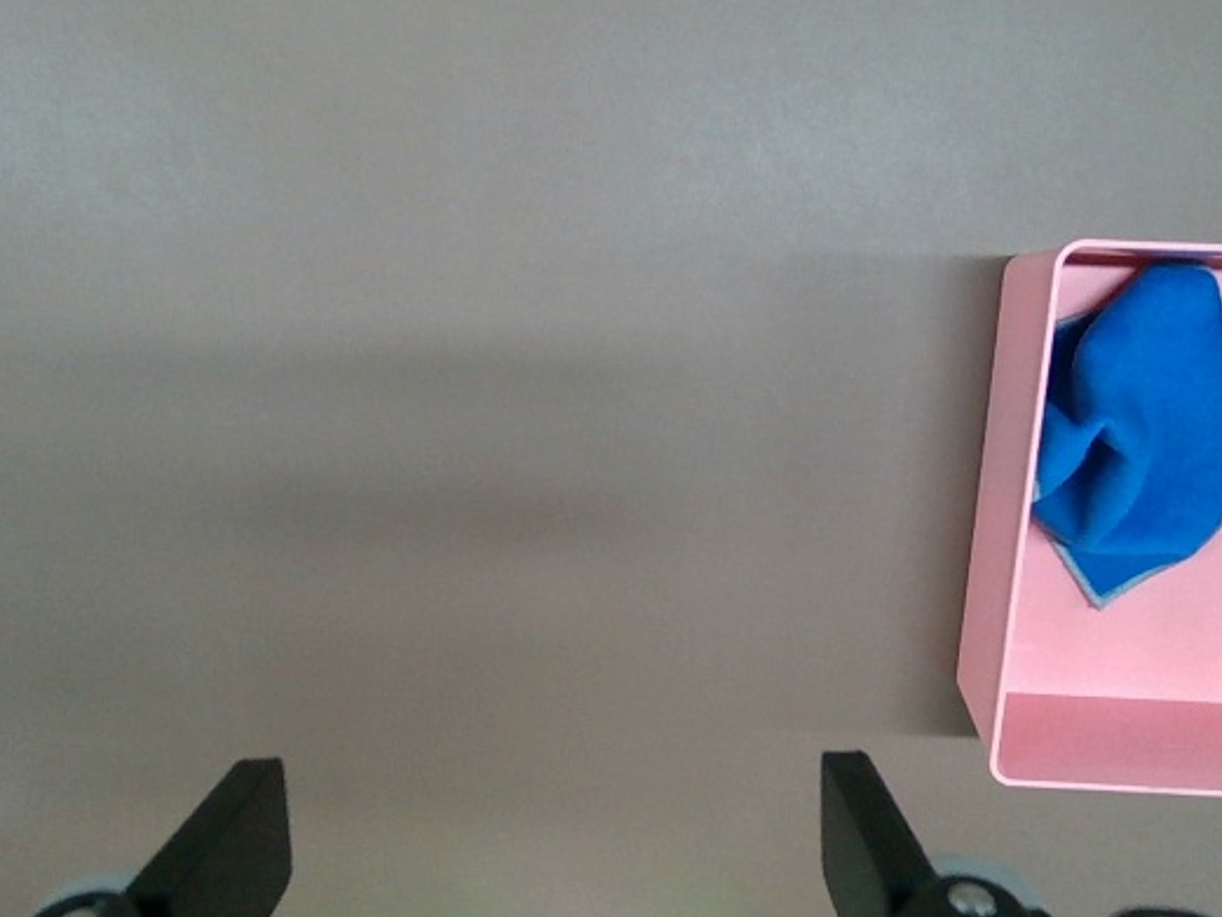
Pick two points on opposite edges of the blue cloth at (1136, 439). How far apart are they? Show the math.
Actual size ≈ 20.1 cm
Edges: (1136, 277), (1136, 582)
Size in the image = 582 − 277 = 305 px
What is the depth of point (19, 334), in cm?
62.9
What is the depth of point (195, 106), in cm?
58.8
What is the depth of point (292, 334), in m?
0.616
